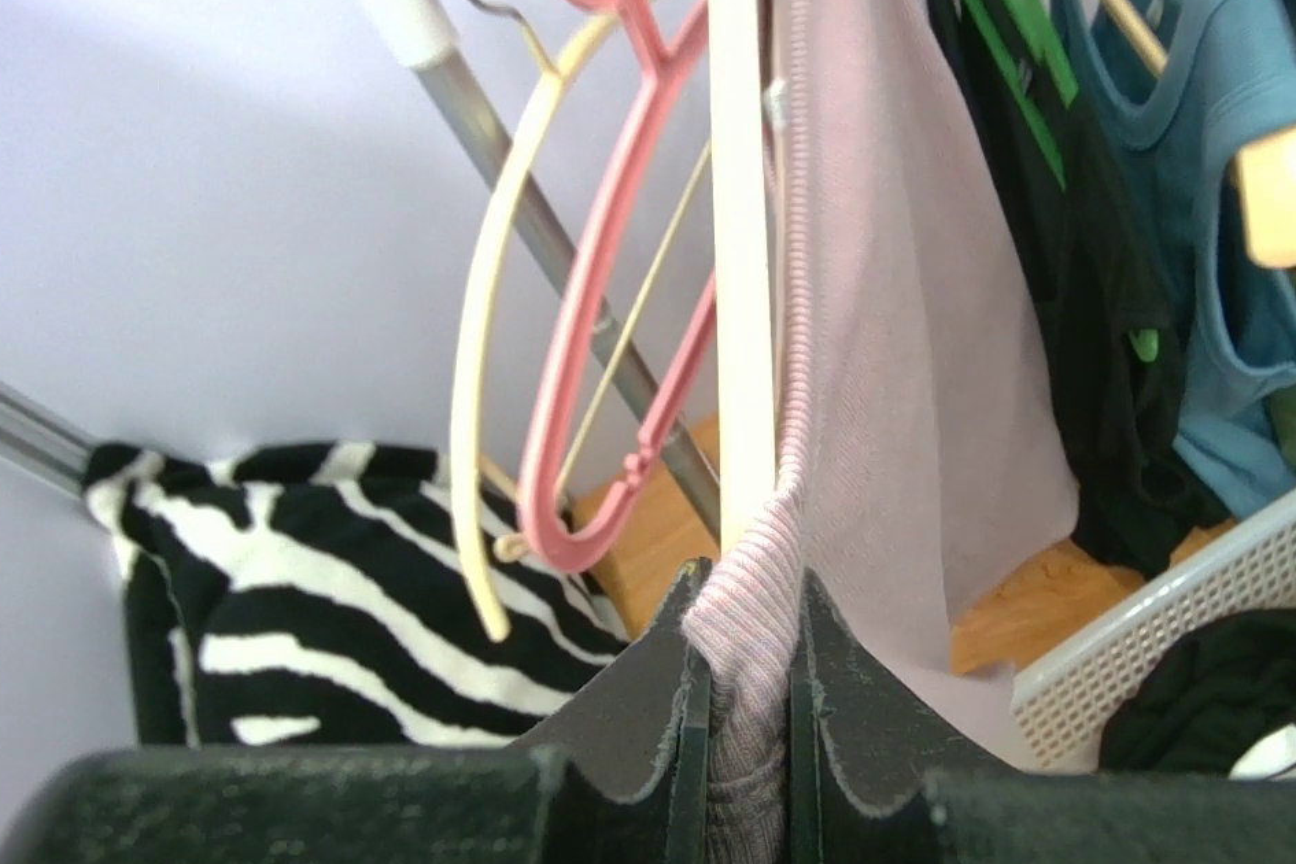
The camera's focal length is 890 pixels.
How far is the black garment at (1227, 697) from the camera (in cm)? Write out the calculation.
Physical size ≈ 7.4 cm
Edge pixels: (1173, 644), (1264, 734)
Size in pixels = √((1264 − 1173)² + (734 − 644)²) = 128 px
Distance = focal length × physical size ÷ size in pixels = 890 × 7.4 ÷ 128 = 51.5 cm
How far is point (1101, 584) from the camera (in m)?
0.67
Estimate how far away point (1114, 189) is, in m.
0.37
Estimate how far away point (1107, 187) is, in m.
0.37
